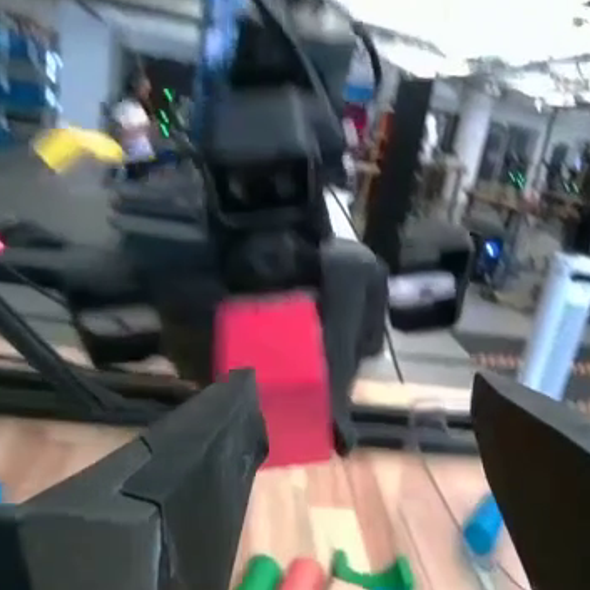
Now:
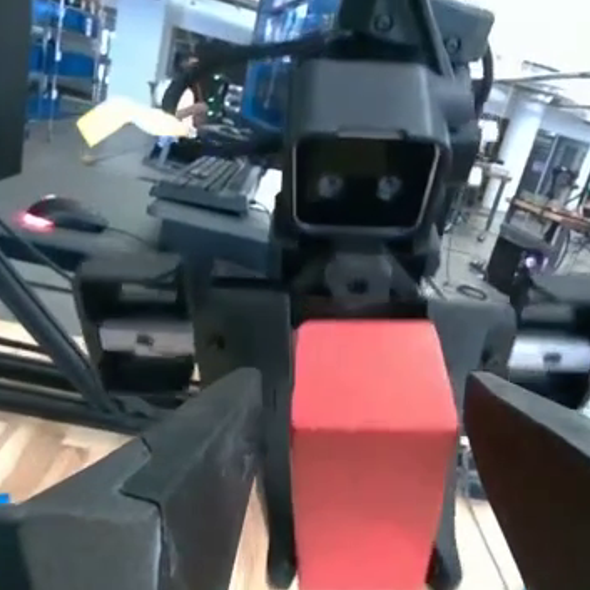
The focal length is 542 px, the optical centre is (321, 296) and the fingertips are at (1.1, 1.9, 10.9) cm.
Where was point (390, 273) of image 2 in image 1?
[293, 250]
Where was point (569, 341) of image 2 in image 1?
[436, 278]
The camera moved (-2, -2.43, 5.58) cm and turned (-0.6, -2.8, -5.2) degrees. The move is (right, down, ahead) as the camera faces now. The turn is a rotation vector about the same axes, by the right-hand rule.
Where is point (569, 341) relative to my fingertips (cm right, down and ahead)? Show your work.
Match in image 1: (436, 278)
Lens distortion: small
Corrected for the turn = (436, 278) rotated by (0.6, 2.8, 5.2) degrees = (465, 284)
Parallax in x = 465 - 569 = -104 px
Pixels from centre = 465 - 321 = 144 px
Depth = (focal length * move right - pixels from centre * move ahead) / parallax = (542 * (-2) - 144 * 5.58) / (-104) = (-1084 - 803.52) / (-104) = -1887.52 / (-104) = 18.1 cm
Right of the camera = (x - centre x) * depth / focal length = (569 - 321) * 18.1 / 542 = 8.3 cm
Down from the camera = (y - centre y) * depth / focal length = (341 - 296) * 18.1 / 542 = 1.5 cm
From the fingertips = (right, down, depth) - fingertips = (8.3, 1.5, 18.1) - (1.1, 1.9, 10.9) = (7.2, -0.4, 7.2) cm
Would closing now pinch that exact spot? no
